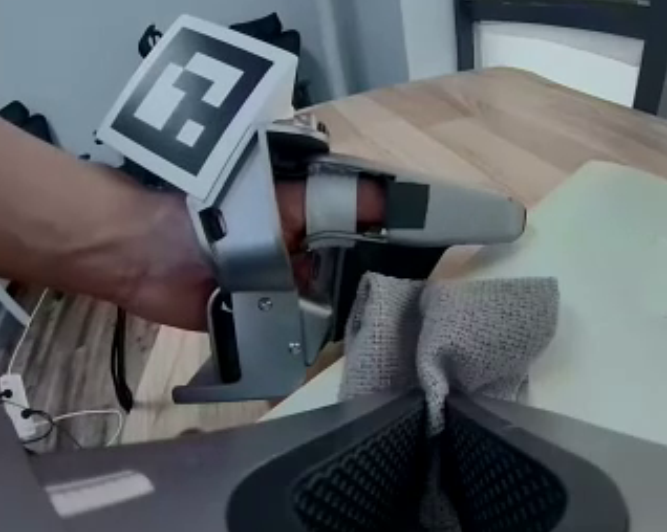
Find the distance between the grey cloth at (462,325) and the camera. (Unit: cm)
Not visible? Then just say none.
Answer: Roughly 10.1 cm.
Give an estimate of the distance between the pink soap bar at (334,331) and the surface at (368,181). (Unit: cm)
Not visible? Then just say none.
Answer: none
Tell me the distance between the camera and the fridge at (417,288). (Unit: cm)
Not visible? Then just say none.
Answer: none
